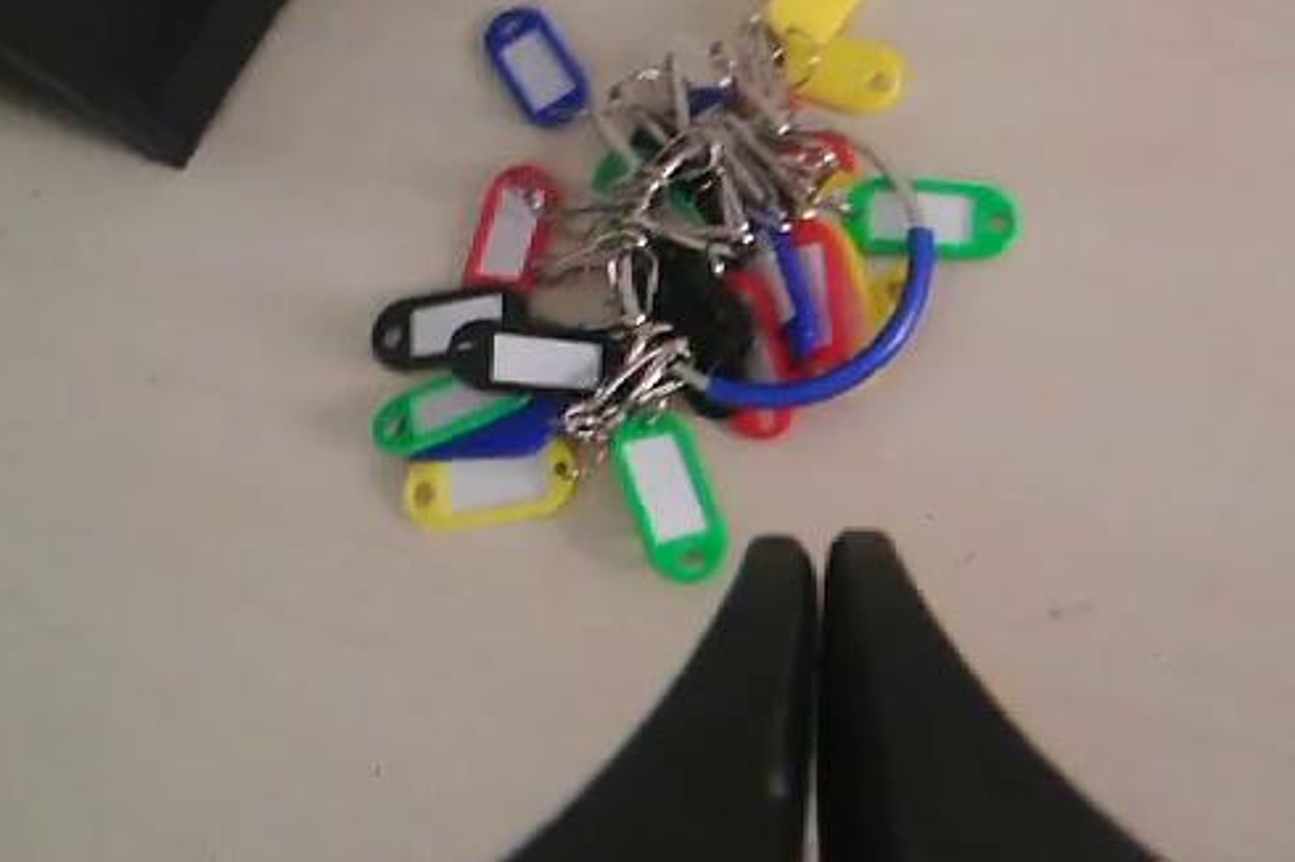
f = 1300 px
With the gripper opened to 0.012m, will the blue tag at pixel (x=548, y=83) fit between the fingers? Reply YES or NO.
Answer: NO
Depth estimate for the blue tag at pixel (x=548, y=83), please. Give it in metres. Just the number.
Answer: 0.401
